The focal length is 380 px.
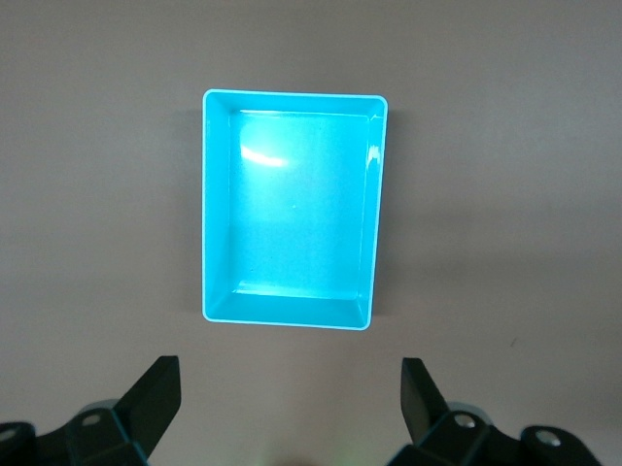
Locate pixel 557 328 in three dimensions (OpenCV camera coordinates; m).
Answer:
(0.417, 0.157, 0.639)

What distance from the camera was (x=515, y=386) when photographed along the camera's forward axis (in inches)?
25.97

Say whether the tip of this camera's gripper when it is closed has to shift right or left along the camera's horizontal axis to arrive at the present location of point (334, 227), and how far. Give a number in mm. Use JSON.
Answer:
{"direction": "right", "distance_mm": 44}

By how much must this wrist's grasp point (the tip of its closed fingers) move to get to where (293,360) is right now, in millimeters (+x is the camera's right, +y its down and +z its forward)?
(-27, 155, 496)

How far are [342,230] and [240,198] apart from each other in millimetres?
174

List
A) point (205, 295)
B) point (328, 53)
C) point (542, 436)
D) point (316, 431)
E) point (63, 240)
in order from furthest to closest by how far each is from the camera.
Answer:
point (316, 431)
point (63, 240)
point (328, 53)
point (205, 295)
point (542, 436)

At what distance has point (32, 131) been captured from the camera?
602 millimetres

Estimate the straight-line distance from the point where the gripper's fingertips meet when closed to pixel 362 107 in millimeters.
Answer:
454

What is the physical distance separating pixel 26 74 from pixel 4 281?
13.68 inches

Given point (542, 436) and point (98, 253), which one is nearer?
point (542, 436)

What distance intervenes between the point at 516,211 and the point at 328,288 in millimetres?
331

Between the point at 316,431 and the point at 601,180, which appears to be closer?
the point at 601,180

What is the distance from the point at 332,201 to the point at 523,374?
45.2 centimetres

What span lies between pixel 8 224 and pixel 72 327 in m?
0.203

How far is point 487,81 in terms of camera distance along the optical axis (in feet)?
1.884

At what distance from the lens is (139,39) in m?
0.575

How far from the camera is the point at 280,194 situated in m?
0.611

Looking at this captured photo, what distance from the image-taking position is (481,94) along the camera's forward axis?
0.578m

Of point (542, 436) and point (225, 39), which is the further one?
point (225, 39)

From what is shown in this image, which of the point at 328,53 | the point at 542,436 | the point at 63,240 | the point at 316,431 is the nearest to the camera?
the point at 542,436

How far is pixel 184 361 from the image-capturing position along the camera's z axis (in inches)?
26.19

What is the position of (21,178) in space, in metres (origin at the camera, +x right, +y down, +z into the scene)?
(-0.481, -0.097, 0.615)

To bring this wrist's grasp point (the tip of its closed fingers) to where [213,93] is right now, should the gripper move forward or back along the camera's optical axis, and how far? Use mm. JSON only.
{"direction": "forward", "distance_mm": 332}

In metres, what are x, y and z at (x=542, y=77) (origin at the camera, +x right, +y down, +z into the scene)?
(0.350, -0.245, 0.571)

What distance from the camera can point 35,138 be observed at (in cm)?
60.4

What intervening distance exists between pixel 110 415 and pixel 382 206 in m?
0.540

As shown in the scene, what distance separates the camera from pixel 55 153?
1.992 ft
